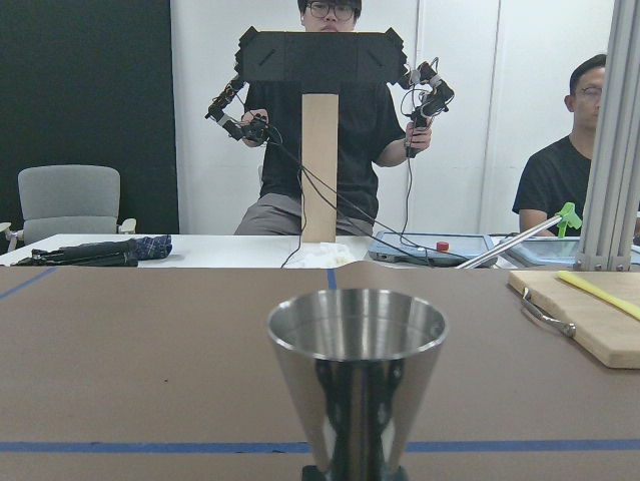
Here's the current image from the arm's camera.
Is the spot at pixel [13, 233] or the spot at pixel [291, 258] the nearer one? The spot at pixel [291, 258].
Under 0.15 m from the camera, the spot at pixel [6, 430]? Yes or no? No.
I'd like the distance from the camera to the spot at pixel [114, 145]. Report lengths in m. 2.31 m.
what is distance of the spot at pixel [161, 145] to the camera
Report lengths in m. 2.33 m.
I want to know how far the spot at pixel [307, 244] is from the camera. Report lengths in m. 1.27 m.
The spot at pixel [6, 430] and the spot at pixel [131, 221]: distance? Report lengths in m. 2.01 m.
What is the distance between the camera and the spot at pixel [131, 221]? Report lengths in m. 2.19 m.
